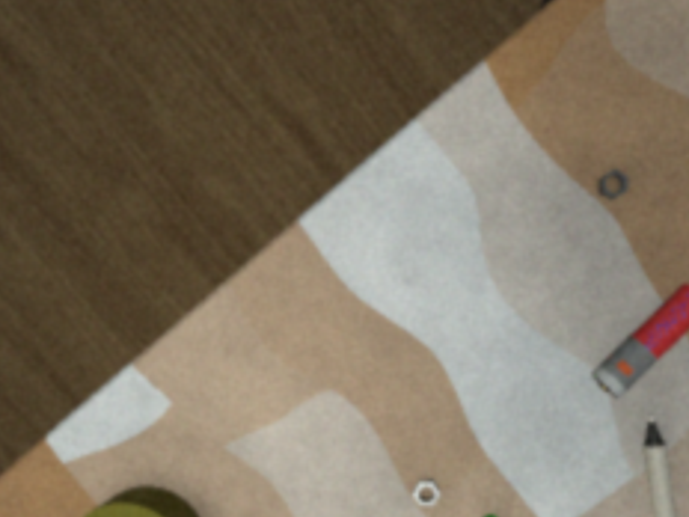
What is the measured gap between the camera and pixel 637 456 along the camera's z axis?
0.673 feet

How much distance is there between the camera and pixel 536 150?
21.9 cm

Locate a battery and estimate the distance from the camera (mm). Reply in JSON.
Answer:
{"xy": [651, 340], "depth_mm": 195}

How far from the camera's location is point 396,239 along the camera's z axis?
22.7cm

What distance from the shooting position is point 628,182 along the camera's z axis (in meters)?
0.21

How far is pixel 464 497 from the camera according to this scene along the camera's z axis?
21.6 centimetres

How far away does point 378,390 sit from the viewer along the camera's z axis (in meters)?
0.23
